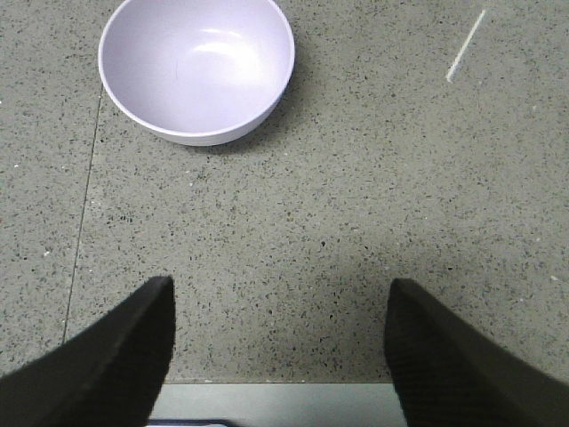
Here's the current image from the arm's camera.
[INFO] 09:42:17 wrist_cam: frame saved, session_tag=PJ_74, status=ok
(1) Measure how far pixel (42, 204) and the bowl at (195, 68) are from each other.
Solution: My estimate is 15.3 cm.
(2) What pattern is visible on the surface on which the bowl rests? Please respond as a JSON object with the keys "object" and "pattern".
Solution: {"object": "surface beneath the bowl", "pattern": "speckled"}
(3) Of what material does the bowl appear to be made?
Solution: Smooth plastic, apparently.
(4) The bowl at (195, 68) — depth?
Solution: Looks like 35.0 cm.
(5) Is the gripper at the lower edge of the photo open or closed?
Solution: It is open.
(6) Could you estimate how far pixel (135, 332) is from the camera?
Solution: Maybe 8.9 cm.
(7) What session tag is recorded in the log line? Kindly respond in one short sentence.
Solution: The recorded session tag is PJ_74.
